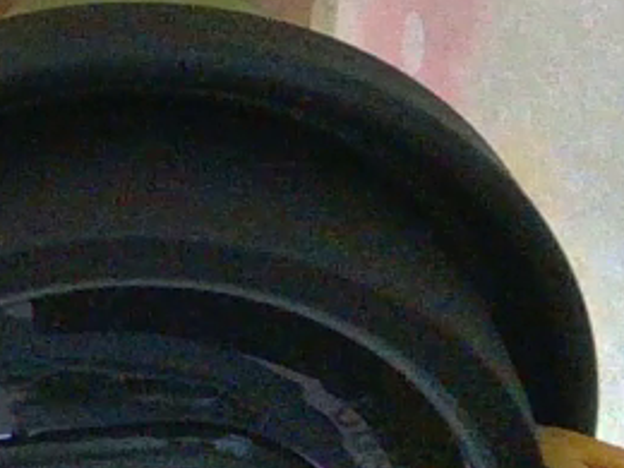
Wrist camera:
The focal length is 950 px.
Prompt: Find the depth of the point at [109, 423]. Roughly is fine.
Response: About 0.08m.

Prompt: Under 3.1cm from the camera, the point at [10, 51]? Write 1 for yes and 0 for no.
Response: 0

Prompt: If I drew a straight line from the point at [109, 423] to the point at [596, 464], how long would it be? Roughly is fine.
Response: About 0.04m.

